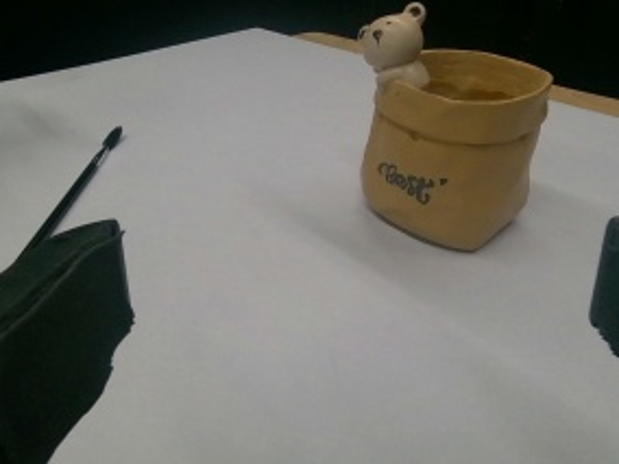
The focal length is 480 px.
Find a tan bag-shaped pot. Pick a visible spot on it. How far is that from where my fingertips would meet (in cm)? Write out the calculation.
Where the fingertips would meet: pixel (352, 230), depth ≈ 11.2 cm
Tan bag-shaped pot: pixel (456, 129), depth ≈ 19.7 cm
Ahead = object depth - fingertip depth = 19.7 - 11.2 = 8.5 cm
Right of the fingertips ≈ 5.0 cm
Down from the fingertips ≈ -3.7 cm
Total distance = √(ahead² + right² + down²) = √(8.5² + 5.0² + (-3.7)²) = 10.5 cm
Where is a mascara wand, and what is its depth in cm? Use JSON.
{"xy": [57, 214], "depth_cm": 26.9}
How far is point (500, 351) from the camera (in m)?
0.181
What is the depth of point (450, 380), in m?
0.171
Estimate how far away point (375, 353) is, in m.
0.183
